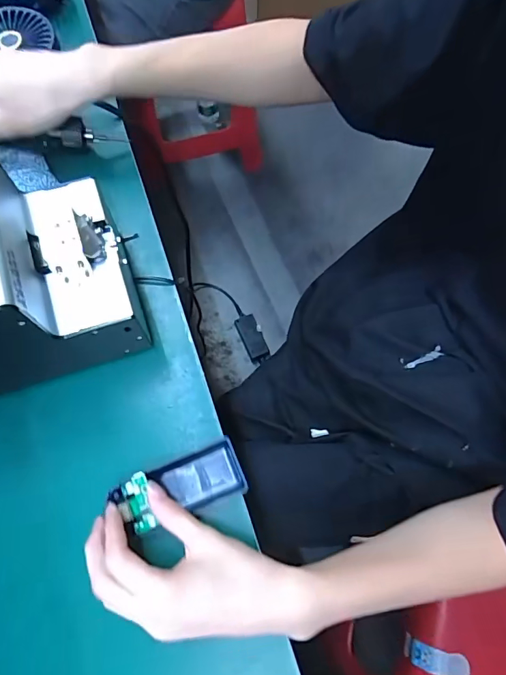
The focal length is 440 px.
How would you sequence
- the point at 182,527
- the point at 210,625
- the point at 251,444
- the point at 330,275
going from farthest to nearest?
the point at 330,275 > the point at 251,444 > the point at 182,527 > the point at 210,625

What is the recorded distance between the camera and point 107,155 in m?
0.44

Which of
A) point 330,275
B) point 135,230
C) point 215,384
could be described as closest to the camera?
point 135,230

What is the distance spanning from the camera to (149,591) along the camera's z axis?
278mm

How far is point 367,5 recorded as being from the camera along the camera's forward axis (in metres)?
0.36

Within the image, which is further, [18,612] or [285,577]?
[18,612]

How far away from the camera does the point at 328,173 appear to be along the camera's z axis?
127.9cm

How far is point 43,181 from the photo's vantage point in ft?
1.35

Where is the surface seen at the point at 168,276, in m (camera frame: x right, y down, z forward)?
(-0.078, -0.056, 0.403)

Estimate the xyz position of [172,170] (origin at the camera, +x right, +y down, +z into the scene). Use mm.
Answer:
(-213, -446, 1163)

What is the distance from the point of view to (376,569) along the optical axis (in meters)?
0.32

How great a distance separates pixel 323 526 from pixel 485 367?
0.777ft

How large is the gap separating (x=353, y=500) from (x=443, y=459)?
0.10 m

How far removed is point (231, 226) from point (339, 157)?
1.232ft

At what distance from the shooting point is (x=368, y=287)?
54.0 centimetres

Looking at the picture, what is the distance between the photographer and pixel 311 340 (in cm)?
52.0

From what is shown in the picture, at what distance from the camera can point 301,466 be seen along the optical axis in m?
0.48

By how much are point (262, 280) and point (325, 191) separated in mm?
335

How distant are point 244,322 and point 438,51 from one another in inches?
35.13

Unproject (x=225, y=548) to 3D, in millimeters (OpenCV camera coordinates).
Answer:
(-19, 144, 298)

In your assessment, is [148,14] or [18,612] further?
[148,14]

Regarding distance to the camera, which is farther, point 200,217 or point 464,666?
point 200,217

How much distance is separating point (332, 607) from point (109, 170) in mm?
430
